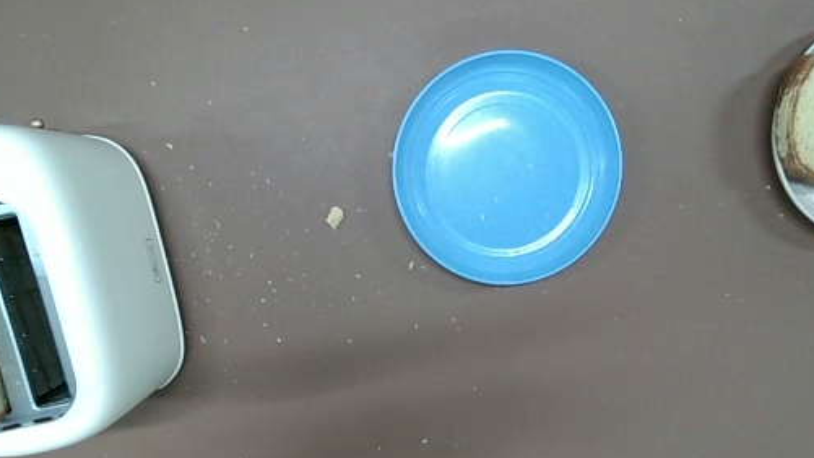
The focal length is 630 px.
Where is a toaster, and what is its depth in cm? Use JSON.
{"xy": [47, 215], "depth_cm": 40.2}
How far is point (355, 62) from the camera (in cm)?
54.7
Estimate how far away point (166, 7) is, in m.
0.537
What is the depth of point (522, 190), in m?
0.558
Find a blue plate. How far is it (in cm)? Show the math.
Location: (507, 151)
Endpoints: (507, 51), (507, 285)
Apparent span = 285 - 51 = 234 px
Physical span: about 20.0 cm
Distance from the camera = focal length * physical span / apparent span = 630 * 20.0 / 234 = 53.8 cm
